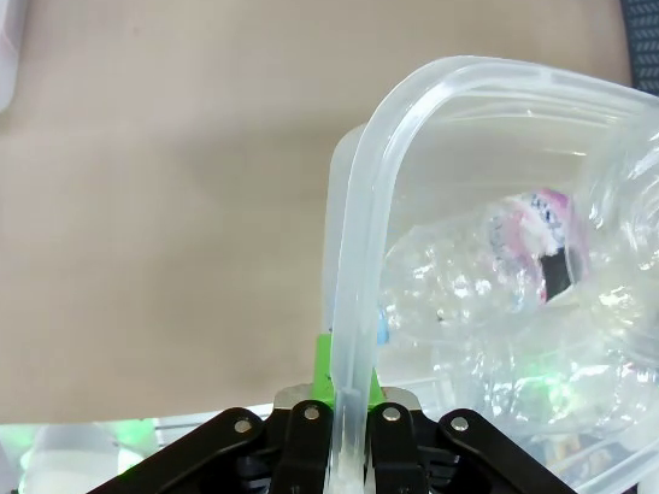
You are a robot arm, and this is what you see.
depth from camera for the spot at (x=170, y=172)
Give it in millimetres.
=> 331 millimetres
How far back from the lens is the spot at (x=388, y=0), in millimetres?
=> 352 millimetres
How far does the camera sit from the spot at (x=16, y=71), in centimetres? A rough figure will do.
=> 27 centimetres
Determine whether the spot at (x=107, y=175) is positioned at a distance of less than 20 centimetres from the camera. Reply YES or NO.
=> NO
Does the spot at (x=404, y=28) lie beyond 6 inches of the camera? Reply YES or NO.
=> YES
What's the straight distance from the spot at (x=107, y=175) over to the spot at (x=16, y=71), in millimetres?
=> 123 millimetres
